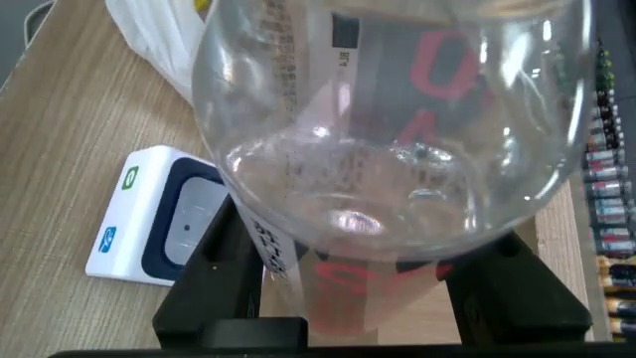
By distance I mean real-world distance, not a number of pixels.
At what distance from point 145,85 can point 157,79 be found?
12 mm

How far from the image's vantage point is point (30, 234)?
0.192 meters

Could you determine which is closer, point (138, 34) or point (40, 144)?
point (40, 144)

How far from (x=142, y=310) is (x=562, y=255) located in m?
0.324

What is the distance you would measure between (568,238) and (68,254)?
36.3 centimetres

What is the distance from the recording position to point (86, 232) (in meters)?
0.212

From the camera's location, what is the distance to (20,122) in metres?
0.195

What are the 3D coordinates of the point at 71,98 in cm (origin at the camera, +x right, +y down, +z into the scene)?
(-16.6, -5.3, 21.5)

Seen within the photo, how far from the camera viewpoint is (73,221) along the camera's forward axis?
208mm

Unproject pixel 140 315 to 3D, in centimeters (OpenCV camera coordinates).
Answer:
(-12.7, 9.9, 23.1)

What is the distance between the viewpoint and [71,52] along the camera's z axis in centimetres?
21.9

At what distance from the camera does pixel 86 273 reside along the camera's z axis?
21.0 centimetres

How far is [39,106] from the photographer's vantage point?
0.202m

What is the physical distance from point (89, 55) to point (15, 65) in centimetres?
4.3

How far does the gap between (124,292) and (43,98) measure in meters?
0.139

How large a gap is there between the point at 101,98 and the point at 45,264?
0.377ft

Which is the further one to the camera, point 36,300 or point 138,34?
point 138,34

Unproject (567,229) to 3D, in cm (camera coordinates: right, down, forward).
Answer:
(20.1, 4.1, 25.8)

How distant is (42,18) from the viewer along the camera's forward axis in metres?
0.214

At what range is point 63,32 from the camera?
217 millimetres
